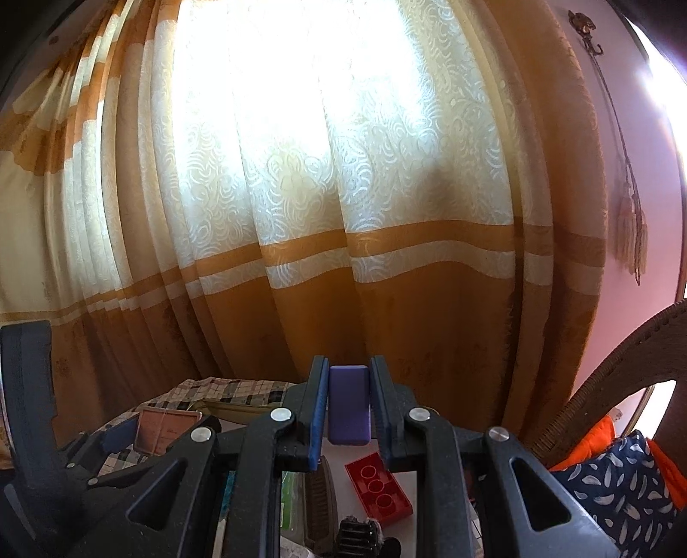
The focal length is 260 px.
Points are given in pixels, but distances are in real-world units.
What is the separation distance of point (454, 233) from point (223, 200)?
1.298 ft

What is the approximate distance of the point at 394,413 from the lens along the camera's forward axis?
75 millimetres

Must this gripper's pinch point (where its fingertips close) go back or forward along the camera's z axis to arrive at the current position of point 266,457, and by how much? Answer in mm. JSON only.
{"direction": "back", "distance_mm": 73}

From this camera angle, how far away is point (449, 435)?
2.44 inches

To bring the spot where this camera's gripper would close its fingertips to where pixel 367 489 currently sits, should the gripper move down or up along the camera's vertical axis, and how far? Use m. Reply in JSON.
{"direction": "down", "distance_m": 0.115}

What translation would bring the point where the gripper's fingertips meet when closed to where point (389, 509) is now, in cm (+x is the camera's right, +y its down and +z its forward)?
(3.0, 11.9, 1.4)

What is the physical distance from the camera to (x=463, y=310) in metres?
0.385

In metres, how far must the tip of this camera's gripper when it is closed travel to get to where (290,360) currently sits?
0.426

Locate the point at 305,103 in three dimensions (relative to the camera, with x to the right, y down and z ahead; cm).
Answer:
(-6.3, -29.8, 32.6)

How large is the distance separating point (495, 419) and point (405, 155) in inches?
17.47

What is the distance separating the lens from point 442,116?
0.294 metres

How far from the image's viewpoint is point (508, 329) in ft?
1.007

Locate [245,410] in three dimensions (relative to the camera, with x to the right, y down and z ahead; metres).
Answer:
(-0.116, 0.132, 0.268)

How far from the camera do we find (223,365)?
0.531 meters

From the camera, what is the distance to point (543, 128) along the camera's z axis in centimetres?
19.4

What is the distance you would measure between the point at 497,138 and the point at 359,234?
0.213 metres

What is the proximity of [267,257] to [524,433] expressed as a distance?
502mm

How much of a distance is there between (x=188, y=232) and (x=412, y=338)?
0.420m

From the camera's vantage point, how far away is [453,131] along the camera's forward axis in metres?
0.284

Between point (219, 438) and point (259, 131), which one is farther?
point (259, 131)

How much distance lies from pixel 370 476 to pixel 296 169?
0.404 m

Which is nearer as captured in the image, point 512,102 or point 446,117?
point 512,102

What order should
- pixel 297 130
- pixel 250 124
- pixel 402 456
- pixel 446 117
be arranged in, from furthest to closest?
pixel 297 130, pixel 250 124, pixel 446 117, pixel 402 456

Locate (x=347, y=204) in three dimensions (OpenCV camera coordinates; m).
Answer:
(0.001, -0.116, 0.319)

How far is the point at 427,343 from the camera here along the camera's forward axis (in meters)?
0.406

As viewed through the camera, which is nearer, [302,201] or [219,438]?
[219,438]

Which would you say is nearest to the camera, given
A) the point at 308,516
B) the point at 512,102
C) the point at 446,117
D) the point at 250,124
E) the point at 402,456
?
the point at 402,456
